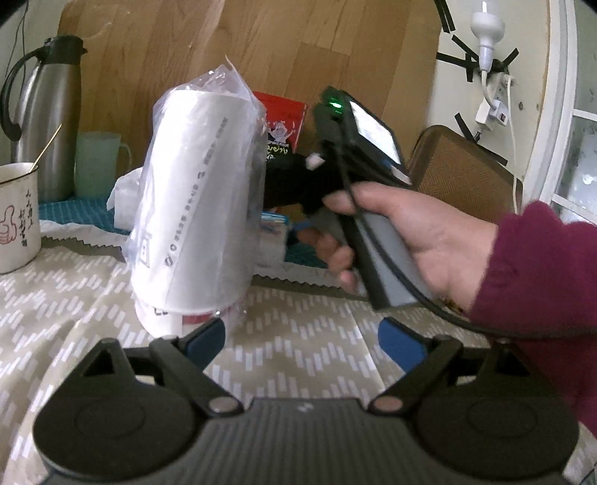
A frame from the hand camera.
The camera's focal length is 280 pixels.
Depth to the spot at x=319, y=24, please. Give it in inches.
Approx. 13.6 inches.
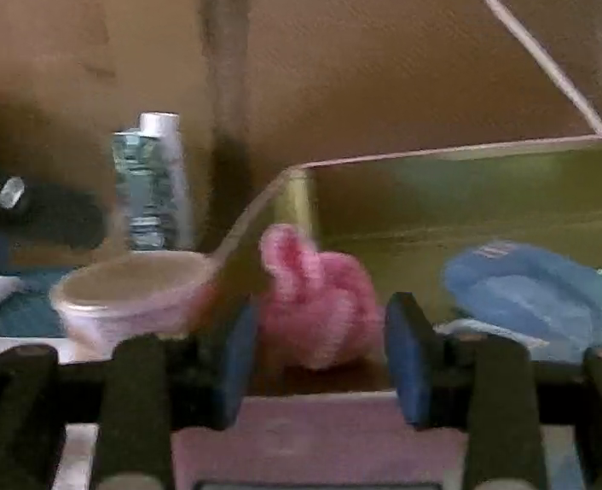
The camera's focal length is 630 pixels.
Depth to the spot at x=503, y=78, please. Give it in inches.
Approx. 19.0 inches.
